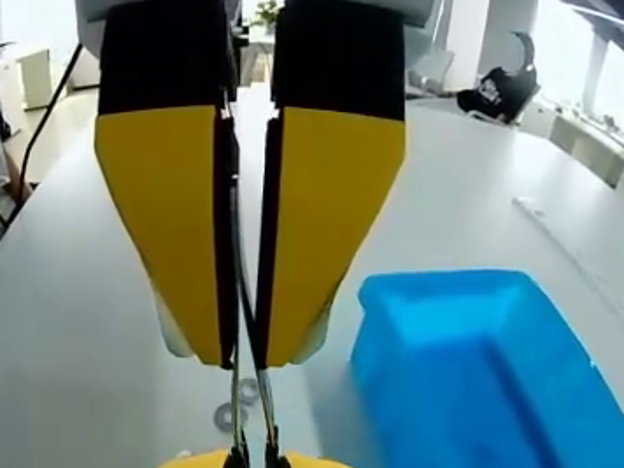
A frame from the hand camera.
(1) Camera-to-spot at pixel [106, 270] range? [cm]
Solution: 22.3
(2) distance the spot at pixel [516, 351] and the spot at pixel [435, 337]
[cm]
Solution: 5.7
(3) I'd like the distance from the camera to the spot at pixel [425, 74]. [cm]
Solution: 334.1
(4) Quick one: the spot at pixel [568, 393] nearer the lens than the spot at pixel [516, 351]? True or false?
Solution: true
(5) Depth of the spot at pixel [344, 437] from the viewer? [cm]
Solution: 15.5
